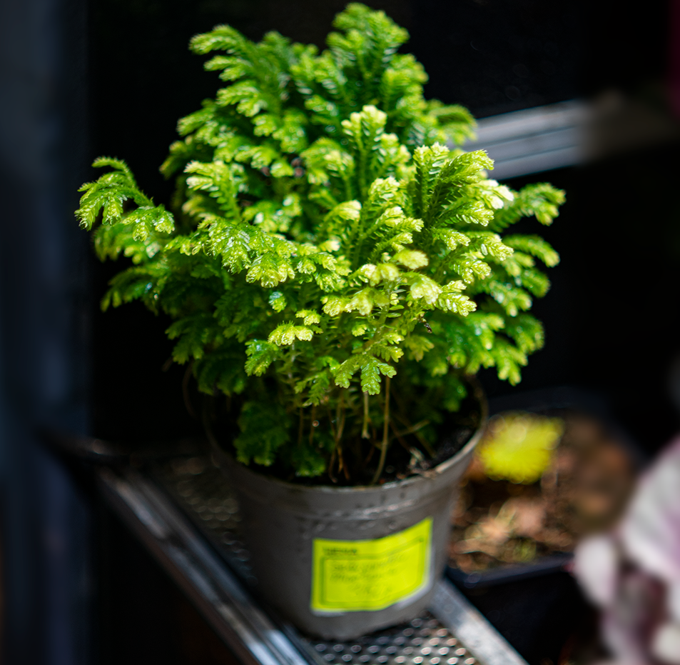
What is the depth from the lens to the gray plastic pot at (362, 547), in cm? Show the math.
Edge pixels: (214, 445), (477, 443)
True size across the line of sight: about 9.8 cm
Size in pixels = sqrt((477 - 214)^2 + (445 - 443)^2) = 263 px
Focal length: about 2590 px
Depth = focal length * true size / size in pixels = 2590 * 9.8 / 263 = 96.5 cm
